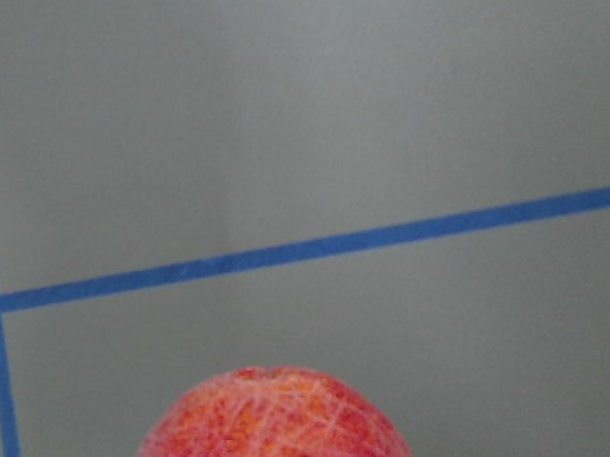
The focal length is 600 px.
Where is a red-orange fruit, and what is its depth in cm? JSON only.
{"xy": [262, 442], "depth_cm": 14.5}
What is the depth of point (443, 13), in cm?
30.1
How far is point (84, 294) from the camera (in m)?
0.32
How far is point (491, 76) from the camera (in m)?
0.30
